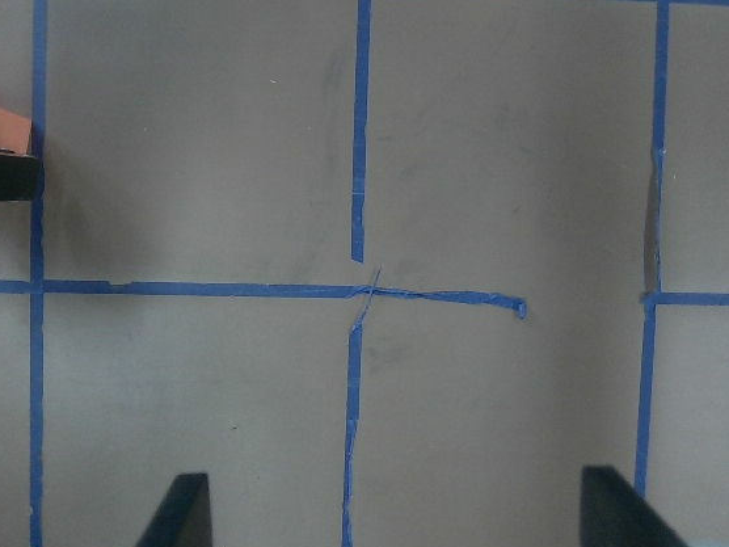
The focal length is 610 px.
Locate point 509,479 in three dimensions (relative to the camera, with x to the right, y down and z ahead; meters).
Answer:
(0.118, 0.167, 0.501)

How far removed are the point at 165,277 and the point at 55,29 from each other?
0.664 ft

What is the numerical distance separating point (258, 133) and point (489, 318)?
0.760 ft

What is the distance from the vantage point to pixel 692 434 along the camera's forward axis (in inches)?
20.11

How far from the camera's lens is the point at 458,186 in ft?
1.570

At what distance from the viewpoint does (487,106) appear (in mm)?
475

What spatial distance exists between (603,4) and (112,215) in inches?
16.30

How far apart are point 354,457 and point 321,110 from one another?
0.899 feet

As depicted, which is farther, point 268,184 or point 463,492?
point 463,492

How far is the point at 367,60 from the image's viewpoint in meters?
0.465

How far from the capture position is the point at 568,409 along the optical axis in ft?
1.642

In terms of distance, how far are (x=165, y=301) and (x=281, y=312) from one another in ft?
0.294

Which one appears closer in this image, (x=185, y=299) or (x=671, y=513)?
(x=185, y=299)

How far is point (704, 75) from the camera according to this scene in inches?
19.17

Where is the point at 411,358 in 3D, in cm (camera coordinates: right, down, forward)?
(3.7, 6.8, 48.7)

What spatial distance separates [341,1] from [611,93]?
22.3cm

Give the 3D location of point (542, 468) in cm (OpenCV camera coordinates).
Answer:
(14.5, 15.9, 50.3)

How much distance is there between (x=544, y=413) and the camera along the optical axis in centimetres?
49.9

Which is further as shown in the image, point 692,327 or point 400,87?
point 692,327

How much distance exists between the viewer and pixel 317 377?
1.581ft

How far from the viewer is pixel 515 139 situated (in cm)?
47.9
